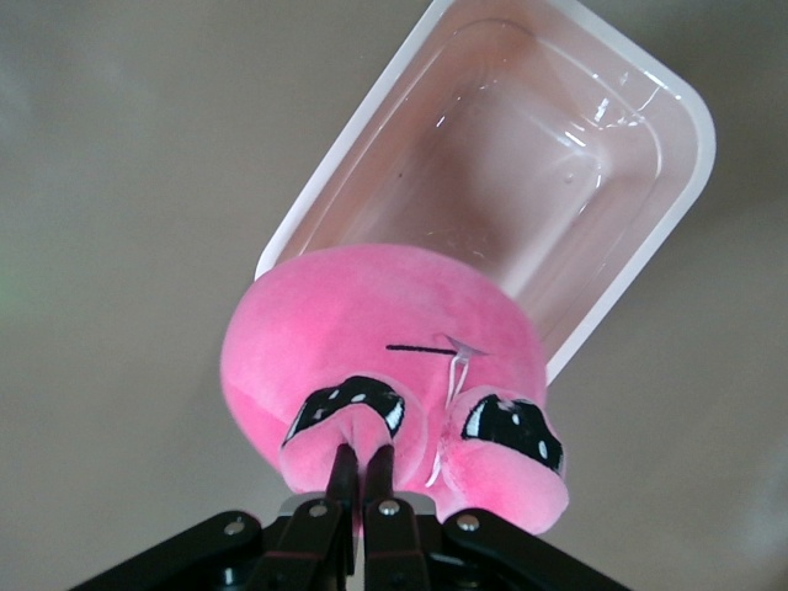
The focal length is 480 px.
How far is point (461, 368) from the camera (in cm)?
20.5
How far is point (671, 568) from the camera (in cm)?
52.0
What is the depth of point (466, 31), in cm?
40.3
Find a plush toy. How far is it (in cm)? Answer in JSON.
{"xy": [367, 347], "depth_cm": 20.9}
